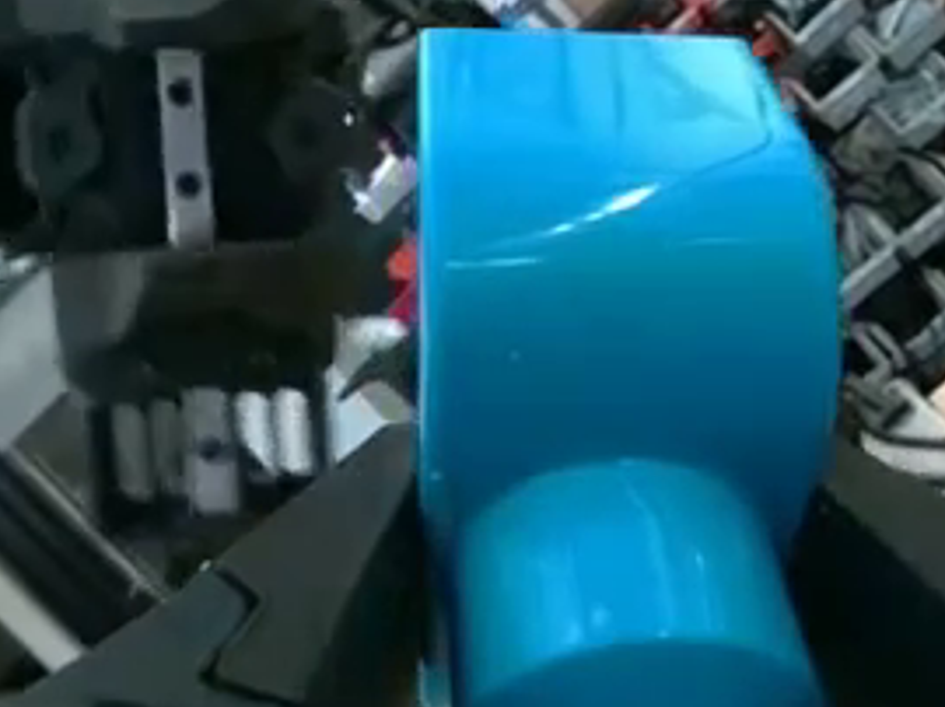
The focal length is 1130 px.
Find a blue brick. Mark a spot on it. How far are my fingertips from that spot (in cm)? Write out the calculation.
Where the fingertips would meet: pixel (587, 467), depth ≈ 10.9 cm
Blue brick: pixel (596, 477), depth ≈ 8.2 cm
Forward = object depth - fingertip depth = 8.2 - 10.9 = -2.7 cm
Right of the fingertips ≈ -0.2 cm
Down from the fingertips ≈ -0.4 cm
Distance = √(forward² + right² + down²) = √((-2.7)² + (-0.2)² + (-0.4)²) = 2.7 cm
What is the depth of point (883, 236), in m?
2.241
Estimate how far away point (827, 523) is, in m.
0.085
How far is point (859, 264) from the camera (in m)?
2.244
